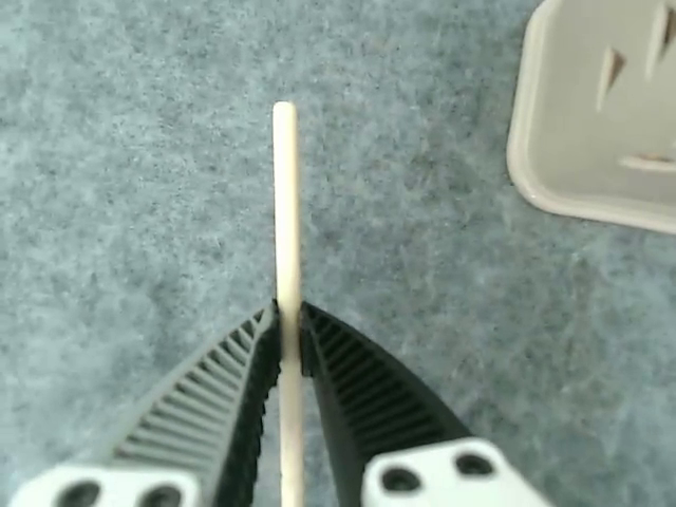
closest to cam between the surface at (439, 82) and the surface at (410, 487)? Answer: the surface at (410, 487)
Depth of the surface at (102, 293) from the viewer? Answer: 14.5 cm
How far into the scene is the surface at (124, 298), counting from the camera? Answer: 14.5 cm
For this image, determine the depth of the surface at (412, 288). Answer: 14.8 cm
